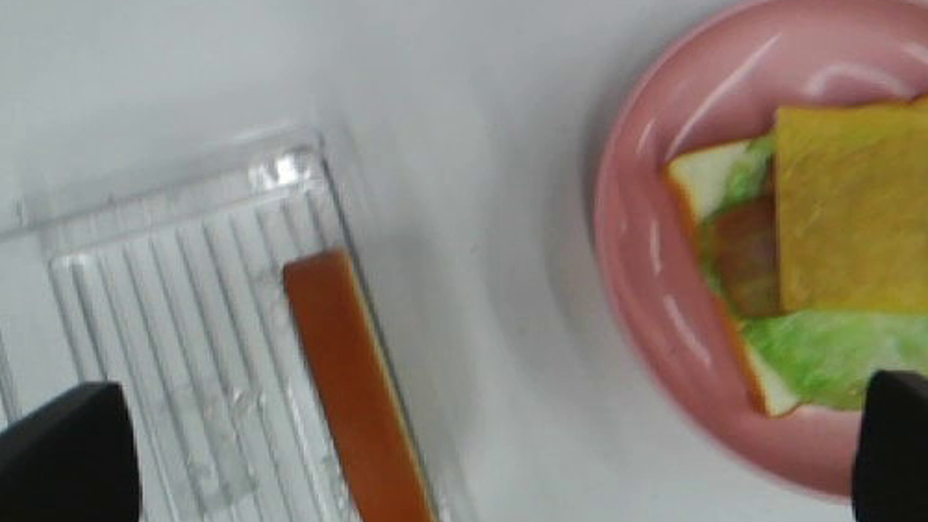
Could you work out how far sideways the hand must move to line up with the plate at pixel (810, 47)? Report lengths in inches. Right: 5.4 in
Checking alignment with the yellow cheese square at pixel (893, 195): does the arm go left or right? Right
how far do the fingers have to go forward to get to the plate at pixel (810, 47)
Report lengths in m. ~0.284 m
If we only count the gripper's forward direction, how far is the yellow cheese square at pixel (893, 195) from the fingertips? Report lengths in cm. ~22.6 cm
